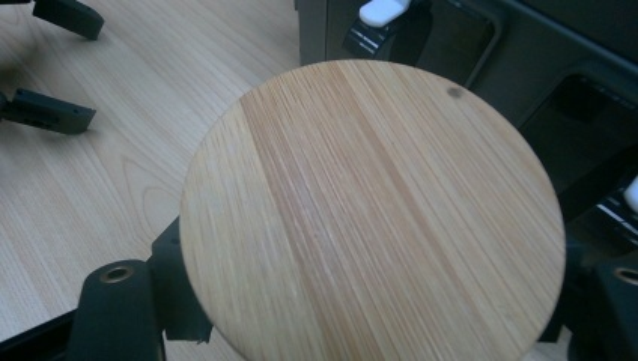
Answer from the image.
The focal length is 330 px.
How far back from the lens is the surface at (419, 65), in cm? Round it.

14 cm

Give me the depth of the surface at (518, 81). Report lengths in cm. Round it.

11 cm

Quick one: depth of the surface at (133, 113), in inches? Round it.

9 in

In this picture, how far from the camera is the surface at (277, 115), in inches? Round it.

3 in

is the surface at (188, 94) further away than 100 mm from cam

yes

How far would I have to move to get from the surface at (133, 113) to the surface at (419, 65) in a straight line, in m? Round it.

0.19 m

